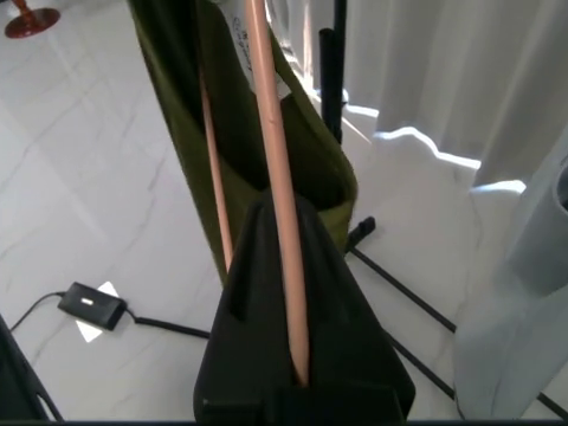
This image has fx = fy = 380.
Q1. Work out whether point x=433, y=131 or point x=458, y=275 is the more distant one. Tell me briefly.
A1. Point x=433, y=131, it's more distant.

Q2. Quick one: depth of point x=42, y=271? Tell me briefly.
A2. Roughly 4.2 ft from the viewpoint.

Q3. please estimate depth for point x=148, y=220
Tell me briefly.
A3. 4.5 ft.

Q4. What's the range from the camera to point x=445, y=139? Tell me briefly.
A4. About 4.6 ft.

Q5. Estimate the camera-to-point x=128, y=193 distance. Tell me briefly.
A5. Close to 4.8 ft.

